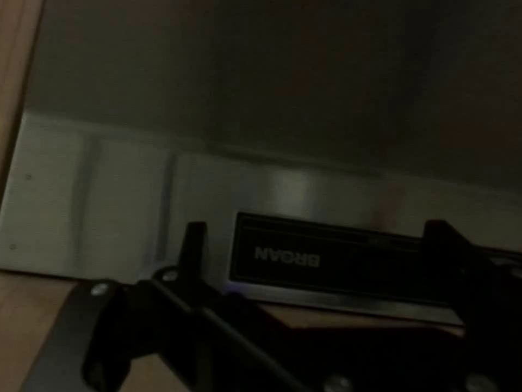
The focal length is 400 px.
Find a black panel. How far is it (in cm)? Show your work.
Pixel: (326, 256)
Opposite edges: (336, 292), (344, 227)
Apparent size = sqrt((344 - 336)^2 + (292 - 227)^2) = 65 px
Physical size ≈ 2.9 cm
Distance from the camera = focal length * physical size / apparent size = 400 * 2.9 / 65 = 17.8 cm
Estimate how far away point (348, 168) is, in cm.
18.7
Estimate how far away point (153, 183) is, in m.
0.173
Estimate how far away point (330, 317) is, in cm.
17.6
